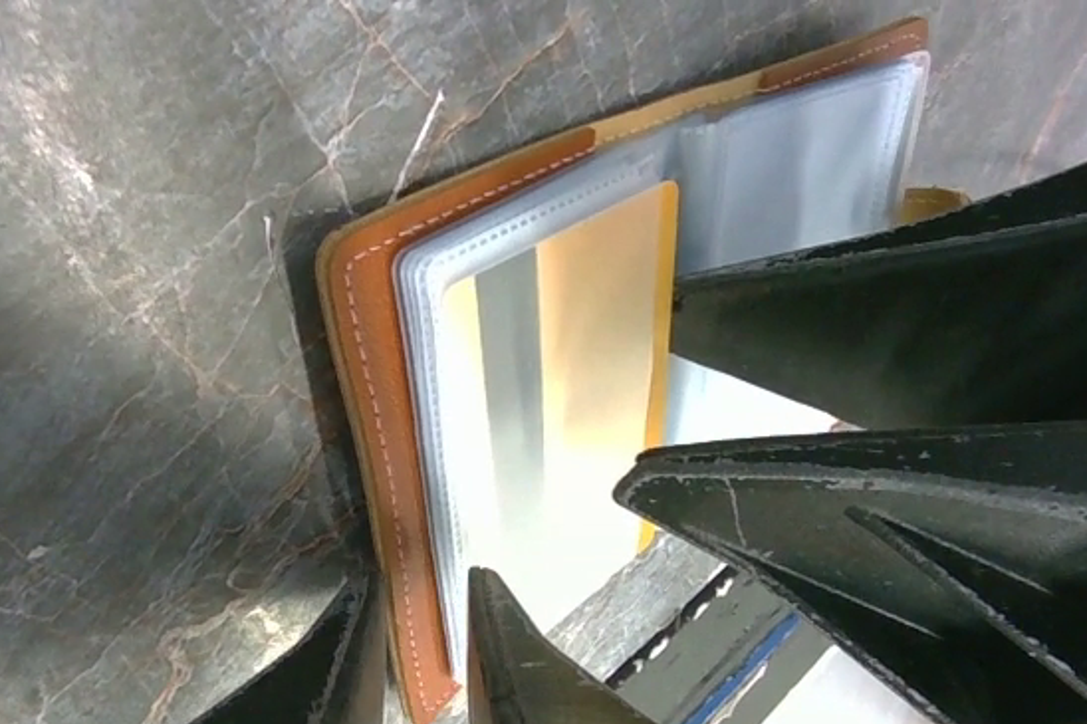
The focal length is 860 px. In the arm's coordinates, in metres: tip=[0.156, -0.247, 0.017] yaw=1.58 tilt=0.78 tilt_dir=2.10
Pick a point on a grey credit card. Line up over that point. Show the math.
Grey credit card: at (508, 397)
Spot straight below the gripper: (408, 575)
Error right in the image ≈ 0.019 m
Error up in the image ≈ 0.030 m
Image right, in the arm's axes = (cos(yaw), sin(yaw)) = (cos(1.58), sin(1.58)) = (-0.009, 1.000)
Image up, in the arm's axes = (-sin(yaw), cos(yaw)) = (-1.000, -0.009)
Move = error right × image right + error up × image up = 0.019 × (-0.009, 1.000) + 0.030 × (-1.000, -0.009) = (-0.030, 0.019) m
Goal = tip + move = (0.156, -0.247) + (-0.030, 0.019) = (0.126, -0.228) m
Length of the move = √((-0.030)² + 0.019²) = 0.036 m
Lined up to begin with (within 0.02 m)? 0.036 ≥ 0.02, so no
